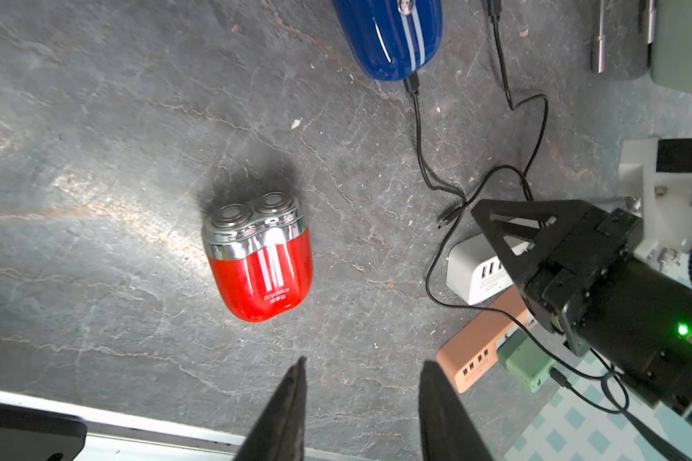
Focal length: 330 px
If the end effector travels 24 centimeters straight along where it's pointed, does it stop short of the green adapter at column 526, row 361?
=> No
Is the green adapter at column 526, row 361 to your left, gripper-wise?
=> No
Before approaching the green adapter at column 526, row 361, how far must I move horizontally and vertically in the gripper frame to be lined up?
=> Right: 18.2 centimeters, then down: 22.0 centimeters
